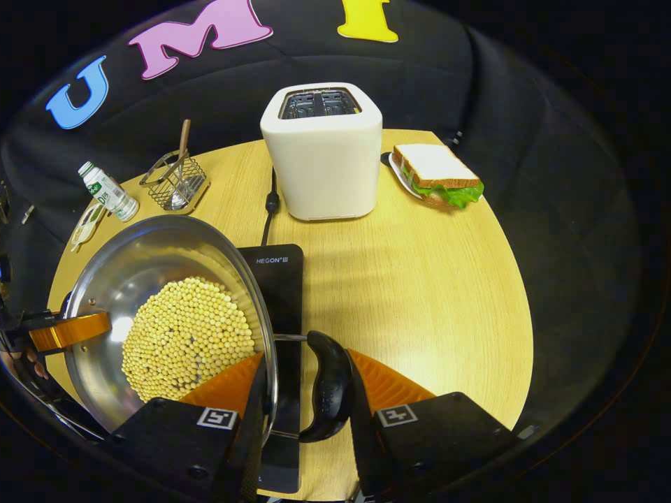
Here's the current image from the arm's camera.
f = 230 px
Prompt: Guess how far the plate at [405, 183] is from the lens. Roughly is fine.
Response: 33 cm

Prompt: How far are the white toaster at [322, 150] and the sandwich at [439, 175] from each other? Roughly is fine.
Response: 19 cm

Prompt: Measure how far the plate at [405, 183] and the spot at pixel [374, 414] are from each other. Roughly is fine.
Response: 34 cm

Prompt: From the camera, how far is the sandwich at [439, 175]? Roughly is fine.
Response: 29 cm

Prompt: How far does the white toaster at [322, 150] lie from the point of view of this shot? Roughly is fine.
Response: 20 cm

